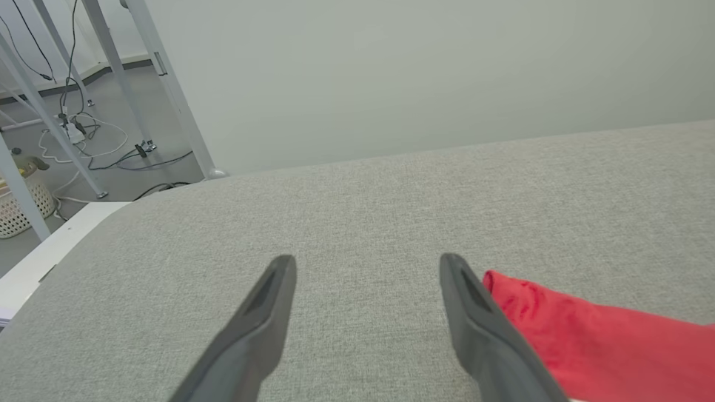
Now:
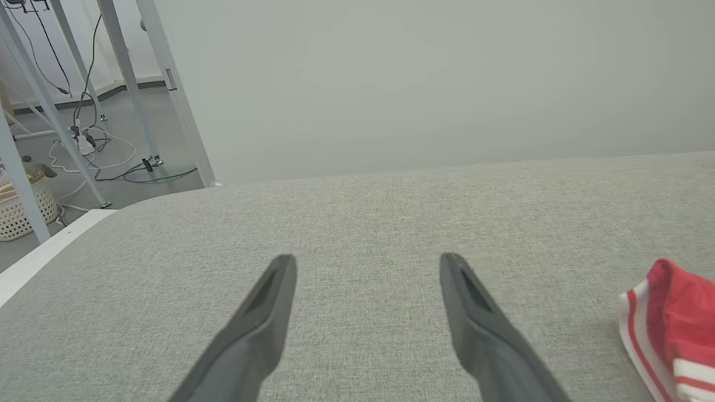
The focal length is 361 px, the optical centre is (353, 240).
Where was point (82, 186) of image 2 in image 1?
[76, 177]
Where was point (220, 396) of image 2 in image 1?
on the gripper
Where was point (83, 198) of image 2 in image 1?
[78, 189]
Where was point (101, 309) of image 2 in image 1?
[116, 322]
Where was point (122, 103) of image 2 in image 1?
[108, 85]
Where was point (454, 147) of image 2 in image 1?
[461, 121]
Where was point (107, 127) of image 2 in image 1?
[95, 113]
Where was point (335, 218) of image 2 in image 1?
[351, 212]
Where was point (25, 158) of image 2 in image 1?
[15, 150]
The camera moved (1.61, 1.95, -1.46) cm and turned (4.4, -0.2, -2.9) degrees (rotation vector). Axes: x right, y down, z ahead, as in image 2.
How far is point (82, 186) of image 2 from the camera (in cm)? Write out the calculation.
Match in image 1: (76, 177)
Lens distortion: small
With the camera's turn undone = (76, 177) rotated by (-4.4, 0.2, 2.9) degrees = (84, 192)
Disparity in y = 192 − 186 = 6 px, too small to triangulate
Depth ≈ 140.6 cm
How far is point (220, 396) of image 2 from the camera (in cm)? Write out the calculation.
Match in image 1: it moves with the camera, so can't triangulate
Depth ≈ 6.4 cm
